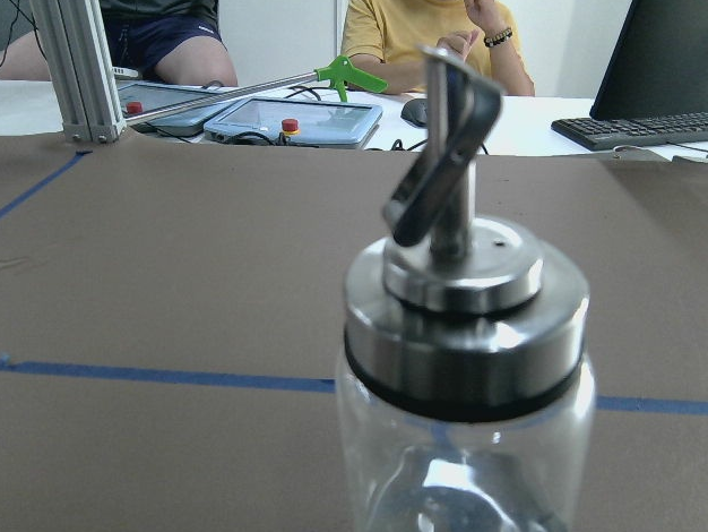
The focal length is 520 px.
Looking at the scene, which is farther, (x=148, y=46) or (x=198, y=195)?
(x=148, y=46)

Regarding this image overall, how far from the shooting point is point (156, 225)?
480 millimetres

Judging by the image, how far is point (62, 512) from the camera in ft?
0.794

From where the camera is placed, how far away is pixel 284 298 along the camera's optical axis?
1.272 feet

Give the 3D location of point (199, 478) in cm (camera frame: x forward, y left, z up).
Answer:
(25.9, 7.6, -10.5)

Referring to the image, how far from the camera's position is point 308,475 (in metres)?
0.261

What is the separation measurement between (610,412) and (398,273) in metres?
0.167

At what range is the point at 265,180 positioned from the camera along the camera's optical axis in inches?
22.52

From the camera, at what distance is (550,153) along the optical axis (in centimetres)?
93.5

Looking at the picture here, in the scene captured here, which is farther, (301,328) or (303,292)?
(303,292)

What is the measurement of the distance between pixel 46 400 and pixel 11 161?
0.424 metres

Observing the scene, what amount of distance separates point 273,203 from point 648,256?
13.70 inches

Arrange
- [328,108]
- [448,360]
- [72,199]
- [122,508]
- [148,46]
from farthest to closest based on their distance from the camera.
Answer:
[148,46], [328,108], [72,199], [122,508], [448,360]

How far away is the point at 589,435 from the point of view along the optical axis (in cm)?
28.5

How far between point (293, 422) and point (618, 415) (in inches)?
7.23

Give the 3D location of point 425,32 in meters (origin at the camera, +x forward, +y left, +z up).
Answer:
(1.453, -0.200, 0.652)

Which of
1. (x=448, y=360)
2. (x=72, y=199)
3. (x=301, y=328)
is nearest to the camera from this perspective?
(x=448, y=360)

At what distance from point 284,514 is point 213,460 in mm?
49

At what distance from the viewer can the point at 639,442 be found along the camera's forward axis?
281mm

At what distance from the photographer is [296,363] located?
329 mm

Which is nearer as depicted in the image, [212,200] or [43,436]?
[43,436]

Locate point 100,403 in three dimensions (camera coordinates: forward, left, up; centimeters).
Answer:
(29.8, 14.4, -7.8)

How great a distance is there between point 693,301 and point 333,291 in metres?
0.272
